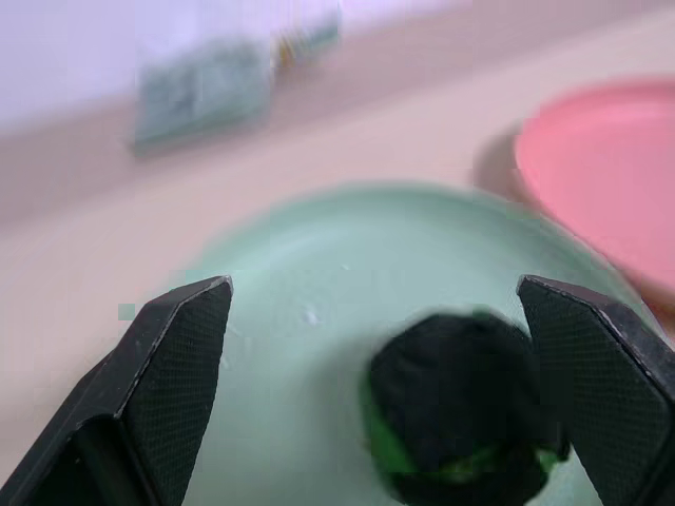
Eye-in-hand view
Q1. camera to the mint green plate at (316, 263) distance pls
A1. It's about 20.9 cm away.

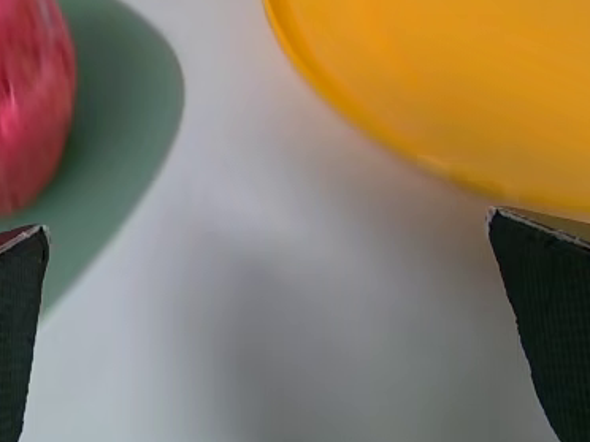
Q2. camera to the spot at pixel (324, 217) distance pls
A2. It's about 18.2 cm away.

